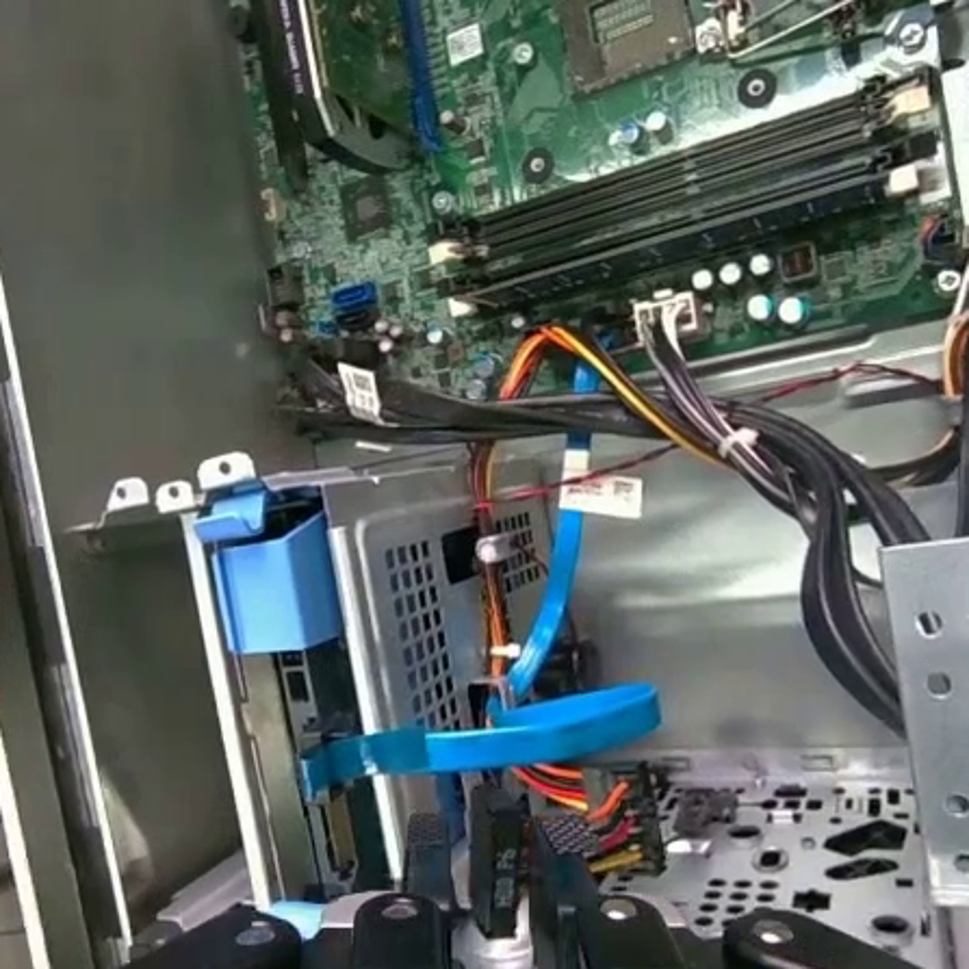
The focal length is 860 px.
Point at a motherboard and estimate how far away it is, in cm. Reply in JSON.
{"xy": [493, 163], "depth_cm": 31.5}
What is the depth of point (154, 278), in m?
0.294
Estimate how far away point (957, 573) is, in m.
0.135
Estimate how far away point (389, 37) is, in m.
0.302
